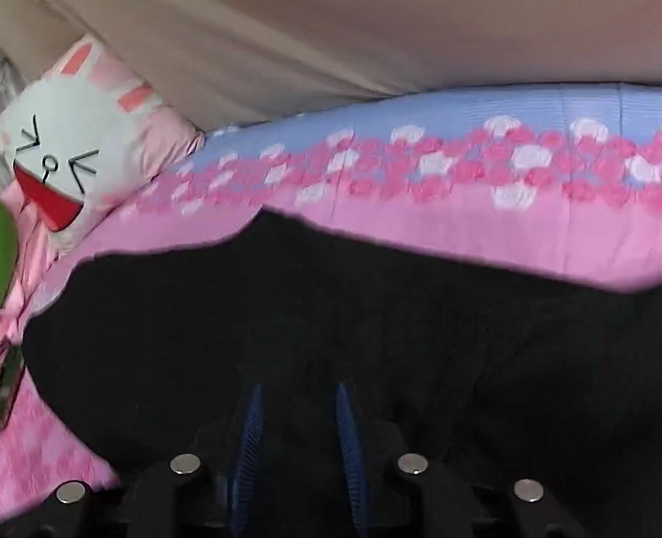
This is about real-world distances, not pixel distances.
What's the spatial distance between the point at (x=323, y=286) and the point at (x=70, y=9)? -> Approx. 68.1 cm
The point at (x=70, y=9) vs the point at (x=286, y=273): how much deeper into the scene is the first? -> Approx. 18.1 cm
Would you say the point at (x=323, y=286) is behind the point at (x=390, y=129), depth-wise, from the camera's view? -> No
